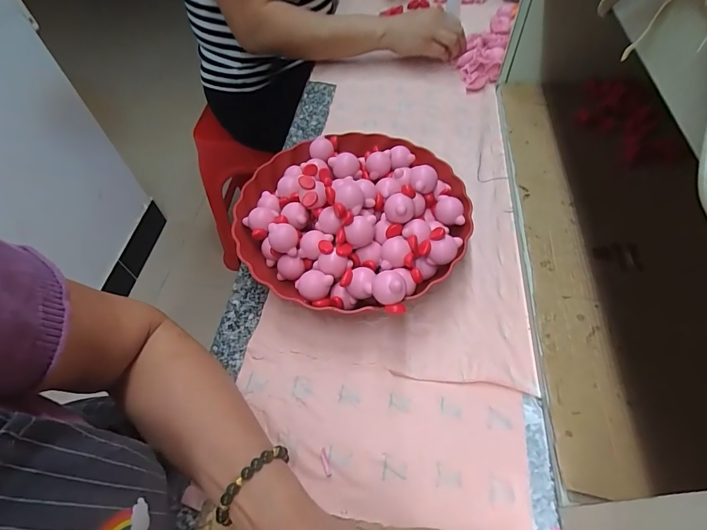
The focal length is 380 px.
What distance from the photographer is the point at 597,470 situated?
0.926ft

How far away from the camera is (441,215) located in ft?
1.309

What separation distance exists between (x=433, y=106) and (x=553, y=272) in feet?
1.084

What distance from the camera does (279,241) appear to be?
37.4 centimetres

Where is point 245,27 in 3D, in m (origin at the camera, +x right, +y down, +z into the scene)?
(-0.193, -0.423, 0.673)

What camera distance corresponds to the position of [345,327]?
0.376 m

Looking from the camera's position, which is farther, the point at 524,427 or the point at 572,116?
the point at 572,116

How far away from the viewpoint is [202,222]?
1.339m

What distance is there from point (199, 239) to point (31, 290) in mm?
1234

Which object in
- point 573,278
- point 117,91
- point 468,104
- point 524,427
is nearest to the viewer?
point 524,427

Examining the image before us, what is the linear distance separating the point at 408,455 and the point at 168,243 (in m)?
1.327

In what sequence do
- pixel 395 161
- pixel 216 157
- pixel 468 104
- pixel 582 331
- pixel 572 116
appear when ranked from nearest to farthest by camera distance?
pixel 582 331 → pixel 395 161 → pixel 572 116 → pixel 468 104 → pixel 216 157

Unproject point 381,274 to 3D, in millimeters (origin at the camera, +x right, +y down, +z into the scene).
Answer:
(24, 8, 323)

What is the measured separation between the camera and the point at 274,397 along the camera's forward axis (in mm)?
338

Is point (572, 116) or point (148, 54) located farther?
point (148, 54)

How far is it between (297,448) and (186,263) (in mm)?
1243

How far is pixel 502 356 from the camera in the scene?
1.152 feet

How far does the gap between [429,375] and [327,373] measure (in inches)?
3.68

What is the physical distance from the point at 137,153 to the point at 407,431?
141.0 cm

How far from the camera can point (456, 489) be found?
293 mm

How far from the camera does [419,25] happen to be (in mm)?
608

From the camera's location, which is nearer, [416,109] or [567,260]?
[567,260]

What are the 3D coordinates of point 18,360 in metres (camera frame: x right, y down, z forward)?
(-0.170, 0.049, 0.192)
